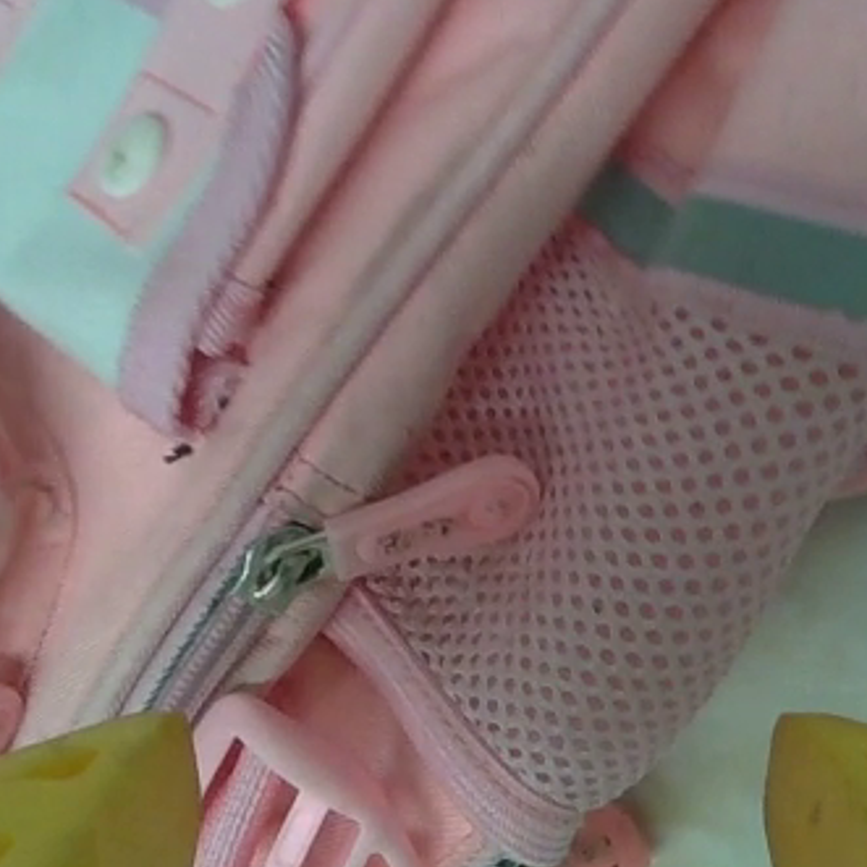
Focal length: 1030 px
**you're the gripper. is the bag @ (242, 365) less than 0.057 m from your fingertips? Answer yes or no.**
No.

